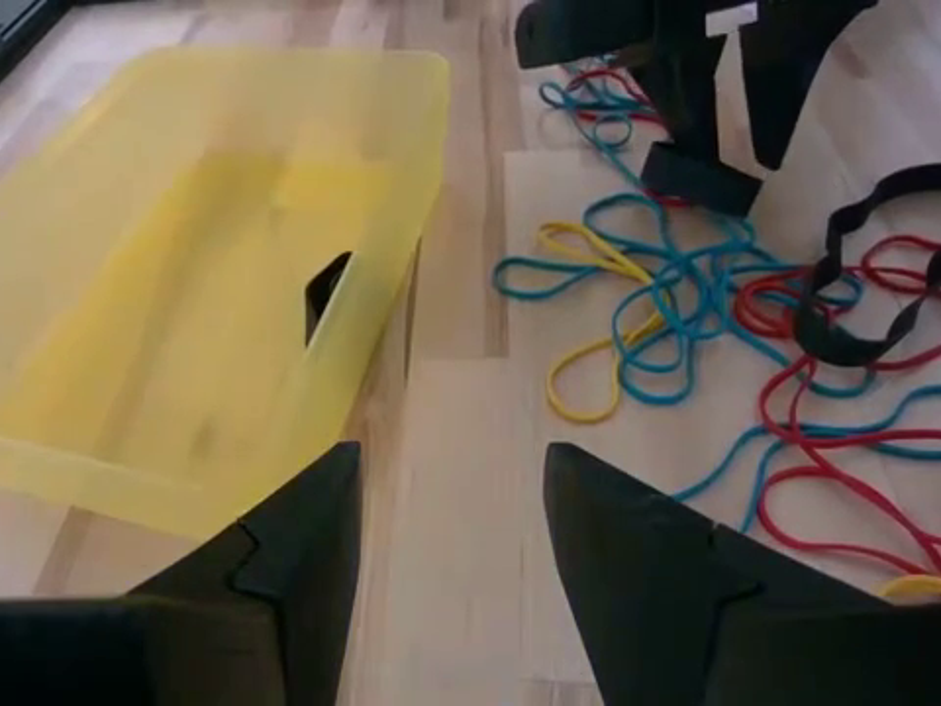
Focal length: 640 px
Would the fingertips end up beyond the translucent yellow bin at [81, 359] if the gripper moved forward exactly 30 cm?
Yes
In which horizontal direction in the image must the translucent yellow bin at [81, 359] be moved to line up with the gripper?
Right
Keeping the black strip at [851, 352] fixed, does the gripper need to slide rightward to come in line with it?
Yes
